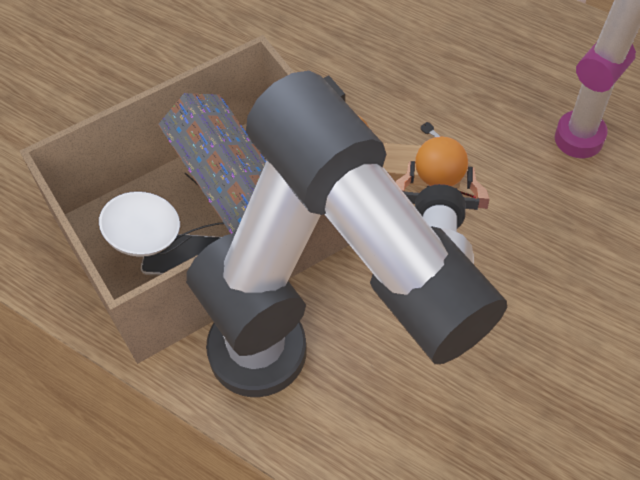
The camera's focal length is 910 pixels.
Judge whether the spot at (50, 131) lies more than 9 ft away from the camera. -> no
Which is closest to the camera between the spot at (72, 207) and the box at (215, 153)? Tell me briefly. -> I'd say the box at (215, 153).
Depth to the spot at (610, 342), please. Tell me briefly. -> Maybe 4.2 ft.
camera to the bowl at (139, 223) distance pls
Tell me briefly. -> Roughly 4.4 ft.
